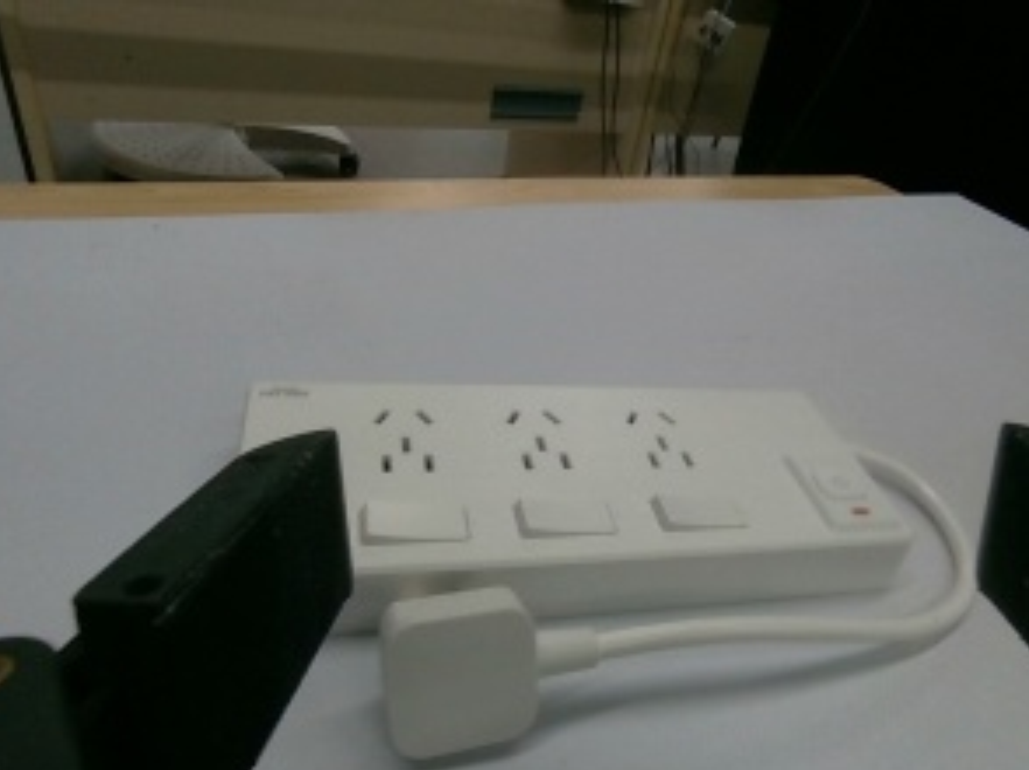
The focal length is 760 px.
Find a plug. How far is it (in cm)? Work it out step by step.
Pixel: (456, 670)
Edge pixels: (388, 685), (595, 650)
Apparent size = √((595 − 388)² + (685 − 650)²) = 210 px
Physical size ≈ 5.2 cm
Distance from the camera = focal length × physical size ÷ apparent size = 760 × 5.2 ÷ 210 = 18.8 cm
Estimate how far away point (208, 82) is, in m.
1.28
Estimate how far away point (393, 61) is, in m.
1.40
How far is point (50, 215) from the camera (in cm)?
40.1
